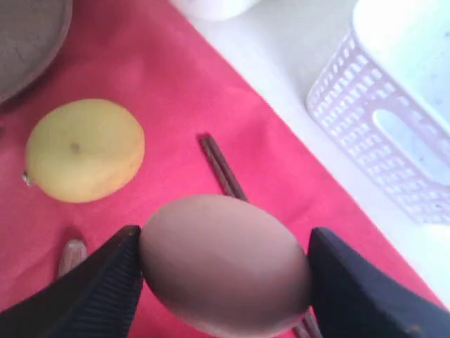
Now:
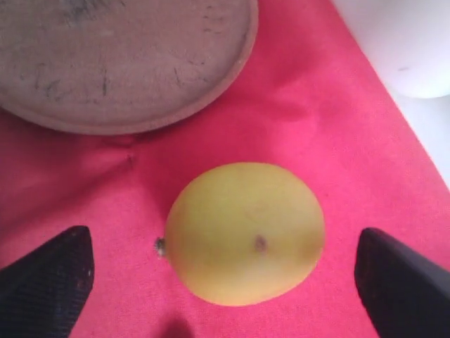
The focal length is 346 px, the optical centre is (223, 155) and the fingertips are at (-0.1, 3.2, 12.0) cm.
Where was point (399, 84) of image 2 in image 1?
[198, 11]
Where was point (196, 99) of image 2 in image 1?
[34, 68]
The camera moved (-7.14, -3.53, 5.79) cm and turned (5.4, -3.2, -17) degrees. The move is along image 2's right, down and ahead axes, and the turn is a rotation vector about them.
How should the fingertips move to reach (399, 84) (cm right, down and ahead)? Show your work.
Match in image 1: (198, 11)
Lens distortion: small
Without the rotation = (198, 11) rotated by (-5.4, 3.2, 17) degrees = (255, 49)
Disparity in x = 255 - 399 = -144 px
Pixels from centre = 255 - 223 = 32 px
Depth = (focal length * move right - pixels from centre * move ahead) / disparity = (346 * (-7.14) - 32 * 5.79) / (-144) = (-2470.44 - 185.28) / (-144) = -2655.72 / (-144) = 18.4 cm
Right of the camera = (x - centre x) * depth / focal length = (399 - 223) * 18.4 / 346 = 9.4 cm
Down from the camera = (y - centre y) * depth / focal length = (84 - 155) * 18.4 / 346 = -3.8 cm
Offset = (right, down, depth) - fingertips = (9.4, -3.8, 18.4) - (-0.1, 3.2, 12.0) = (9.5, -7.0, 6.4) cm
Would closing now pinch that exact spot? no
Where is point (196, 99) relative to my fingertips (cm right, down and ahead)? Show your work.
Match in image 1: (34, 68)
Lens distortion: small
Without the rotation = (34, 68) rotated by (-5.4, 3.2, 17) degrees = (89, 58)
Disparity in x = 89 - 196 = -107 px
Pixels from centre = 89 - 223 = -134 px
Depth = (focal length * move right - pixels from centre * move ahead) / disparity = (346 * (-7.14) - (-134) * 5.79) / (-107) = (-2470.44 - (-775.86)) / (-107) = -1694.58 / (-107) = 15.8 cm
Right of the camera = (x - centre x) * depth / focal length = (196 - 223) * 15.8 / 346 = -1.2 cm
Down from the camera = (y - centre y) * depth / focal length = (99 - 155) * 15.8 / 346 = -2.6 cm
Offset = (right, down, depth) - fingertips = (-1.2, -2.6, 15.8) - (-0.1, 3.2, 12.0) = (-1.1, -5.8, 3.8) cm
Would closing now pinch that exact spot? no
